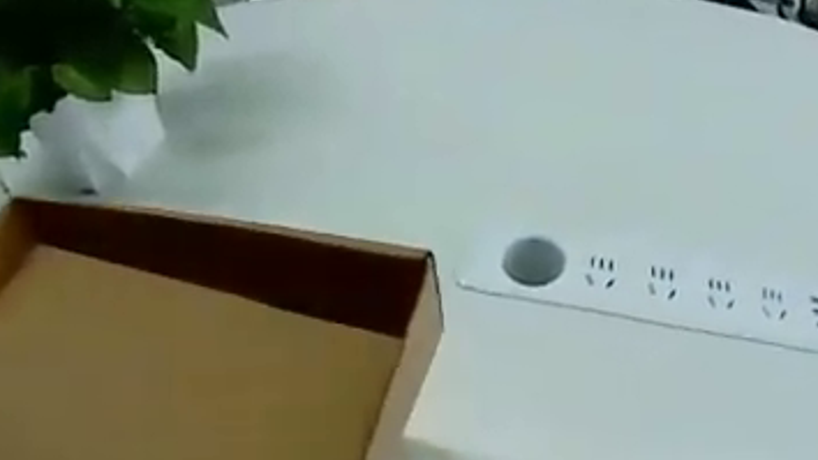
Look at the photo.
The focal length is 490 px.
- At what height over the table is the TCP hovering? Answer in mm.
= 116
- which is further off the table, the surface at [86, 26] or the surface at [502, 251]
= surface at [86, 26]
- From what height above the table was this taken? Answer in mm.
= 246
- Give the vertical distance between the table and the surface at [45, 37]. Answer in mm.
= 195
